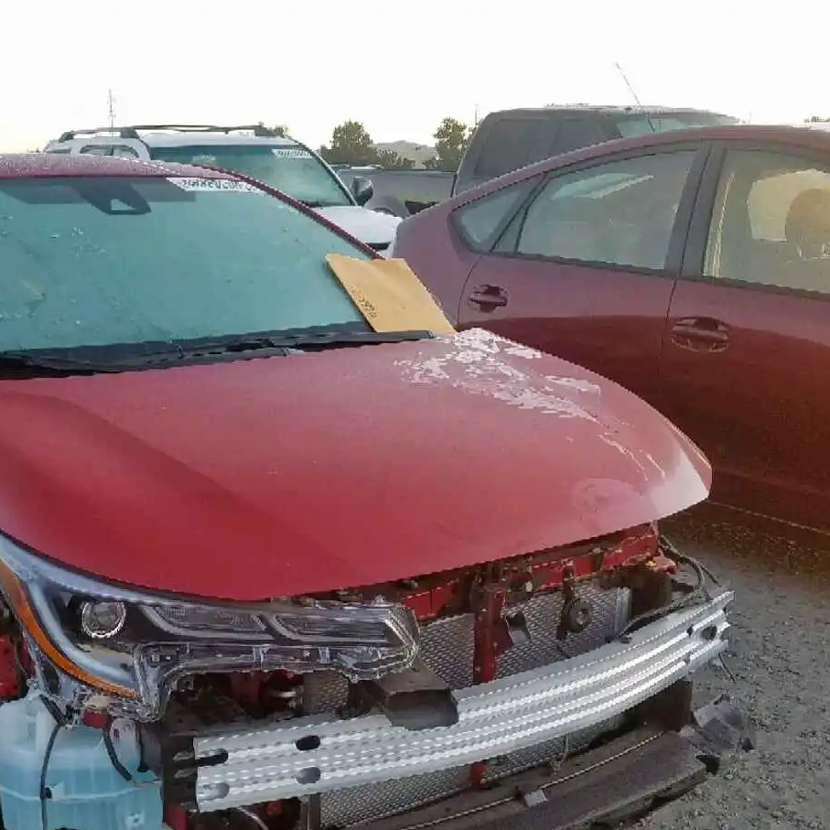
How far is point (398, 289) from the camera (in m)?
3.475
